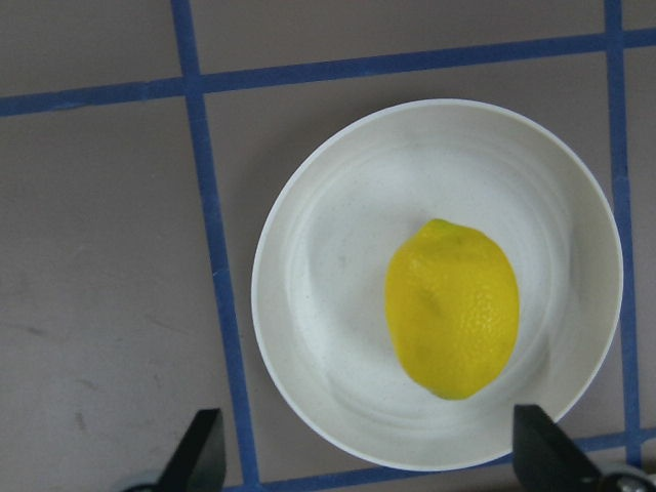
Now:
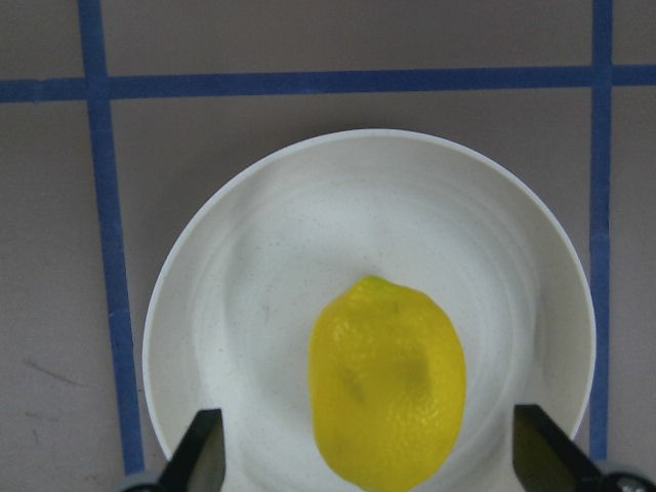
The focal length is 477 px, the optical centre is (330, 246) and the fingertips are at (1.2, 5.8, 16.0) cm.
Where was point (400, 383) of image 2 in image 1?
[469, 297]
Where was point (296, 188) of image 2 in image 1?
[363, 155]
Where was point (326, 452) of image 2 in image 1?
[407, 363]
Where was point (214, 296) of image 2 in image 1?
[300, 252]
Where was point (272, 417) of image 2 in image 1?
[352, 351]
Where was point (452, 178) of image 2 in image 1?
[494, 137]
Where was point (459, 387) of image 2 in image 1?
[515, 300]
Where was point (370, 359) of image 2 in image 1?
[443, 280]
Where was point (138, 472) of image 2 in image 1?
[243, 404]
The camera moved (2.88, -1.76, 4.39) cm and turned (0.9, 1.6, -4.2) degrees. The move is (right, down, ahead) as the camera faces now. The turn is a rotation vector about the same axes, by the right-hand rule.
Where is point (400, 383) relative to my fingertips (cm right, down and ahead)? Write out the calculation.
In image 1: (469, 297)
Lens distortion: small
Corrected for the turn = (469, 297) rotated by (-0.9, -1.6, 4.2) degrees = (451, 314)
Shift in y = 314 - 383 = -69 px
Pixels from centre = 314 - 246 = 68 px
Depth = (focal length * move down - pixels from centre * move ahead) / shift = (477 * (-1.76) - 68 * 4.39) / (-69) = (-839.52 - 298.52) / (-69) = -1138.04 / (-69) = 16.5 cm
Right of the camera = (x - centre x) * depth / focal length = (400 - 330) * 16.5 / 477 = 2.4 cm
Down from the camera = (y - centre y) * depth / focal length = (383 - 246) * 16.5 / 477 = 4.7 cm
Offset = (right, down, depth) - fingertips = (2.4, 4.7, 16.5) - (1.2, 5.8, 16.0) = (1.2, -1.1, 0.5) cm
If I closed now, would that point be between the fingertips? maybe
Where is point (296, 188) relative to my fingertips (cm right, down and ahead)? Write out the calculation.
In image 1: (363, 155)
Lens distortion: small
Corrected for the turn = (363, 155) rotated by (-0.9, -1.6, 4.2) degrees = (356, 165)
Shift in x = 356 - 296 = 60 px
Pixels from centre = 356 - 330 = 26 px
Depth = (focal length * move right - pixels from centre * move ahead) / shift = (477 * 2.88 - 26 * 4.39) / 60 = (1373.76 - 114.14) / 60 = 1259.62 / 60 = 21.0 cm
Right of the camera = (x - centre x) * depth / focal length = (296 - 330) * 21.0 / 477 = -1.5 cm
Down from the camera = (y - centre y) * depth / focal length = (188 - 246) * 21.0 / 477 = -2.6 cm
Offset = (right, down, depth) - fingertips = (-1.5, -2.6, 21.0) - (1.2, 5.8, 16.0) = (-2.7, -8.4, 5.0) cm
If I closed now, would that point be between the fingertips? no
